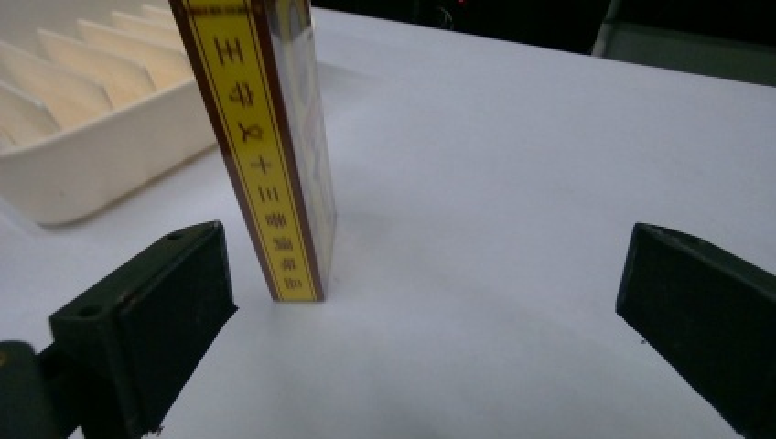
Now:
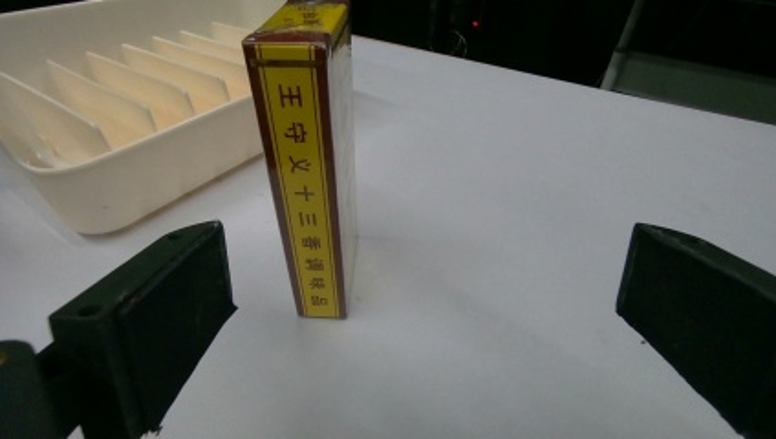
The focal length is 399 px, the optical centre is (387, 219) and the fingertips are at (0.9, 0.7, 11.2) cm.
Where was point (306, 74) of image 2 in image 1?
[244, 25]
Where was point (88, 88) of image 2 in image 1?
[38, 66]
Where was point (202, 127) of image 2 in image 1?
[164, 104]
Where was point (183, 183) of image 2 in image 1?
[150, 166]
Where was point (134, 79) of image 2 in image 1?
[89, 56]
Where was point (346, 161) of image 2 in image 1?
[310, 131]
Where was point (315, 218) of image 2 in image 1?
[277, 193]
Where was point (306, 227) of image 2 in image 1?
[268, 203]
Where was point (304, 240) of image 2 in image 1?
[268, 217]
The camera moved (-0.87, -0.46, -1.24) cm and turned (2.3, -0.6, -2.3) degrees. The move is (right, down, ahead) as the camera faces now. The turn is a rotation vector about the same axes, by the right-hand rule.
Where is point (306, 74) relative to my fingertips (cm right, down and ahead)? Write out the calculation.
Match in image 1: (244, 25)
Lens distortion: small
Without the rotation = (244, 25) rotated by (-2.3, 0.6, 2.3) degrees = (259, 40)
Parallax in x = 259 - 306 = -47 px
Pixels from centre = 259 - 387 = -128 px
Depth = (focal length * move right - pixels from centre * move ahead) / parallax = (399 * (-0.87) - (-128) * (-1.24)) / (-47) = (-347.13 - 158.72) / (-47) = -505.85 / (-47) = 10.8 cm
Right of the camera = (x - centre x) * depth / focal length = (306 - 387) * 10.8 / 399 = -2.2 cm
Down from the camera = (y - centre y) * depth / focal length = (74 - 219) * 10.8 / 399 = -3.9 cm
From the fingertips = (right, down, depth) - fingertips = (-2.2, -3.9, 10.8) - (0.9, 0.7, 11.2) = (-3.1, -4.6, -0.4) cm
Would closing now pinch that exact spot? no
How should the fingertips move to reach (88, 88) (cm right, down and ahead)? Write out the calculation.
Match in image 1: (38, 66)
Lens distortion: small
Without the rotation = (38, 66) rotated by (-2.3, 0.6, 2.3) degrees = (56, 72)
Parallax in x = 56 - 88 = -32 px
Pixels from centre = 56 - 387 = -331 px
Depth = (focal length * move right - pixels from centre * move ahead) / parallax = (399 * (-0.87) - (-331) * (-1.24)) / (-32) = (-347.13 - 410.44) / (-32) = -757.57 / (-32) = 23.7 cm
Right of the camera = (x - centre x) * depth / focal length = (88 - 387) * 23.7 / 399 = -17.8 cm
Down from the camera = (y - centre y) * depth / focal length = (88 - 219) * 23.7 / 399 = -7.8 cm
From the fingertips = (right, down, depth) - fingertips = (-17.8, -7.8, 23.7) - (0.9, 0.7, 11.2) = (-18.7, -8.5, 12.5) cm
Would closing now pinch that exact spot? no
